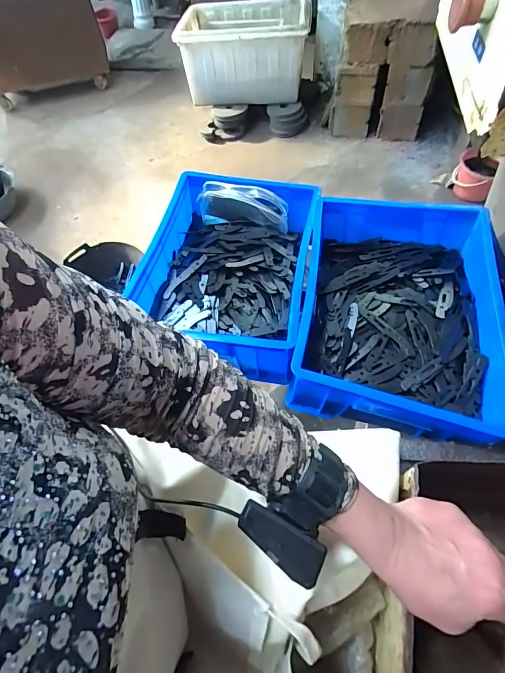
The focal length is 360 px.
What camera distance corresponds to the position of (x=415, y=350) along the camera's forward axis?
1.994ft

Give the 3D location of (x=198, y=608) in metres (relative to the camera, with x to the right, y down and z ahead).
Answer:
(-0.057, 0.279, 0.407)

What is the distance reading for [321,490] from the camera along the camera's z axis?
306 mm

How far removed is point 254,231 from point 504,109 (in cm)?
52.0

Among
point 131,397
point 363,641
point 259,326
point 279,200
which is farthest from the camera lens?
point 279,200

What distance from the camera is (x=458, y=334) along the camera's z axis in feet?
1.98

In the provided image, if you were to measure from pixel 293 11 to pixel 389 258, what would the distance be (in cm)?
224.3

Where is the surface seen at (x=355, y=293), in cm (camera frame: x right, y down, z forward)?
(19.0, -8.4, 67.7)

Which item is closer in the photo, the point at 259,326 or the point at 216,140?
the point at 259,326

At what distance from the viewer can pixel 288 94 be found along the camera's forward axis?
6.094ft

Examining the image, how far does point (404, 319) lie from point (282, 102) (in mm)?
1789

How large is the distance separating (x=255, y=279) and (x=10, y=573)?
626 mm

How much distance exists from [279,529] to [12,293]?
0.848ft

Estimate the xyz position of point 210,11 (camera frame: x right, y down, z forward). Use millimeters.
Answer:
(-239, -1848, 1882)

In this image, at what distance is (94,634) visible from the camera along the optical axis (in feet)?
0.64

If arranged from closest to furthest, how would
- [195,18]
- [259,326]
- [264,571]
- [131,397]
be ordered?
[131,397], [264,571], [259,326], [195,18]

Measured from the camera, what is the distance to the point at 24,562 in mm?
178

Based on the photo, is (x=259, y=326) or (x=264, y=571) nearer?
(x=264, y=571)

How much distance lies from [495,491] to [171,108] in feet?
8.39

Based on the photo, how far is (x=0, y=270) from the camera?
0.18 metres

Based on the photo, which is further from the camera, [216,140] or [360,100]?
[216,140]

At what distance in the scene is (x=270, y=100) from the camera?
1901 mm

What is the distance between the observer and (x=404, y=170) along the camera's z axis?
1.97 m
